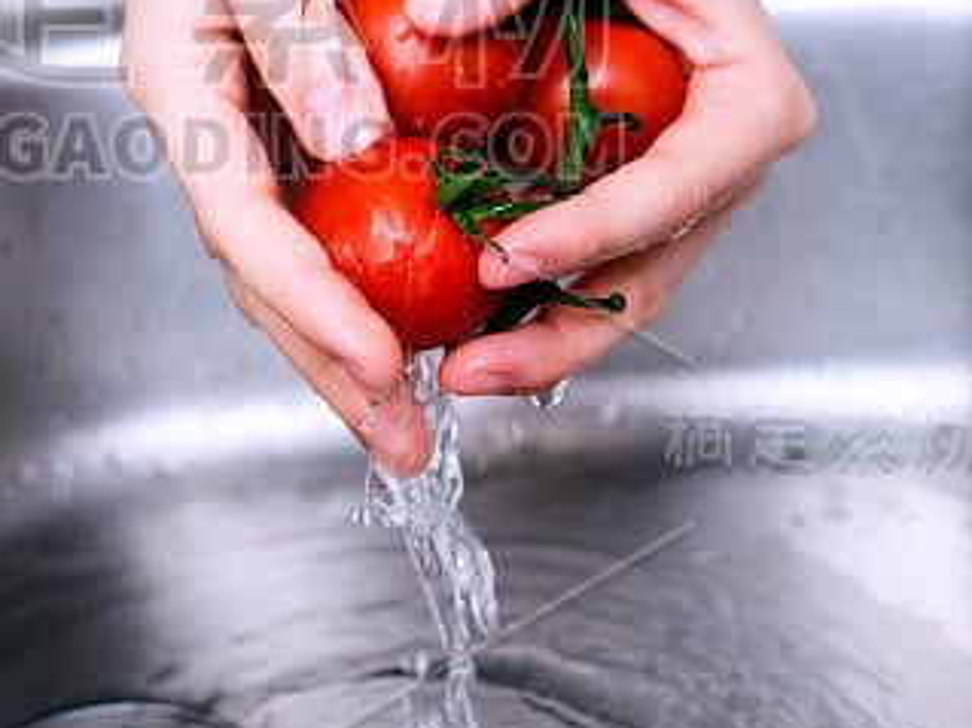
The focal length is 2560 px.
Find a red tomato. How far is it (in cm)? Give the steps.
Location: (397, 242)
Opposite edges: (342, 159), (464, 336)
Size in pixels = sqrt((464 - 342)^2 + (336 - 159)^2) = 215 px
Physical size ≈ 4.0 cm
Distance = focal length * physical size / size in pixels = 2560 * 4.0 / 215 = 47.6 cm
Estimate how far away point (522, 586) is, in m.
0.574
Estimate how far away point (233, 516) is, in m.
0.620
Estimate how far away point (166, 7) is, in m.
0.513
